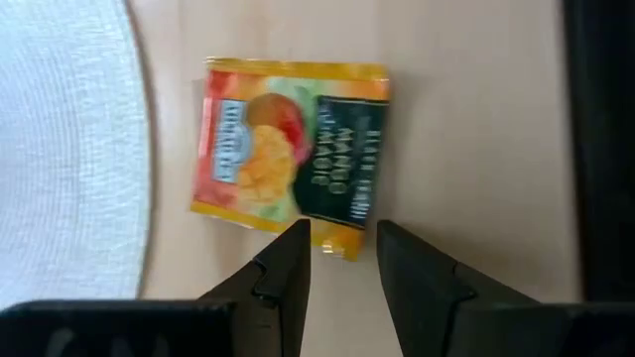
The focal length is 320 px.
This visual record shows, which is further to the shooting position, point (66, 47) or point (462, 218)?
point (66, 47)

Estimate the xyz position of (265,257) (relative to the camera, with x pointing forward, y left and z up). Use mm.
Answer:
(75, 13, -18)

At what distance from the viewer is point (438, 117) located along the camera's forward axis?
108 mm

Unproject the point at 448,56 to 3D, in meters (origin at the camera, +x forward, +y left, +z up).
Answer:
(0.107, -0.043, 0.042)

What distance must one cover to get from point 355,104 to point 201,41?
0.083 metres

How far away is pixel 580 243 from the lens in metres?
0.093

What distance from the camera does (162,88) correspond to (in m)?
0.155

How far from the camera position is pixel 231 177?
0.135 m

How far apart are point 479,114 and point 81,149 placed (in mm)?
199

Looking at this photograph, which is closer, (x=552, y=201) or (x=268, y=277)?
(x=268, y=277)

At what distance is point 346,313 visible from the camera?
121mm

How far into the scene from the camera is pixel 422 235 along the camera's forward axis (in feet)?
0.361

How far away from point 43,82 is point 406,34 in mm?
212

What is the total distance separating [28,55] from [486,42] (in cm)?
25.4

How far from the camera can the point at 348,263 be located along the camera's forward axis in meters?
0.119

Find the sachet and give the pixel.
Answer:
(290, 144)

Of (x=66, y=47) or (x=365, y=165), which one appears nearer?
(x=365, y=165)

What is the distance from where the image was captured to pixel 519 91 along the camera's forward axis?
9.9 centimetres
